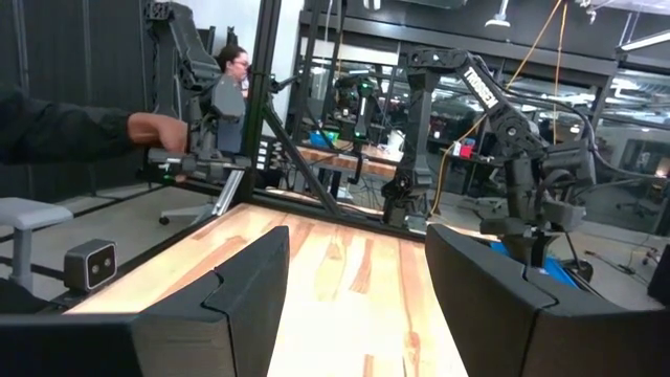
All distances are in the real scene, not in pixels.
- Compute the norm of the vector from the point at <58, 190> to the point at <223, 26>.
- 2.33 m
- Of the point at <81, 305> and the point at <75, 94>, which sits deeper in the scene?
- the point at <75, 94>
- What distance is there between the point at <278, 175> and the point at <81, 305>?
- 1.64 m
